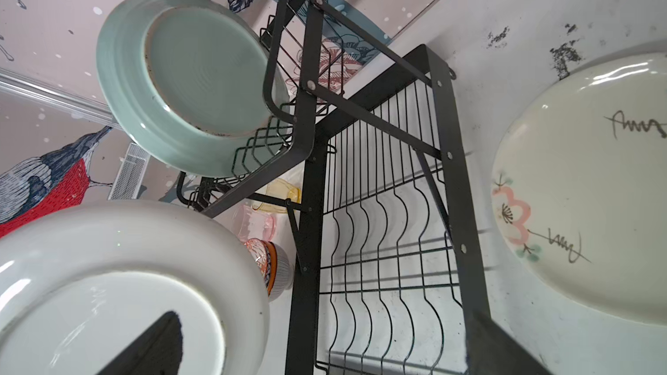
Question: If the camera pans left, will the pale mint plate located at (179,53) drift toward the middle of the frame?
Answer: yes

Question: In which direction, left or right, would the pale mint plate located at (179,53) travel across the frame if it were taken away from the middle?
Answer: left

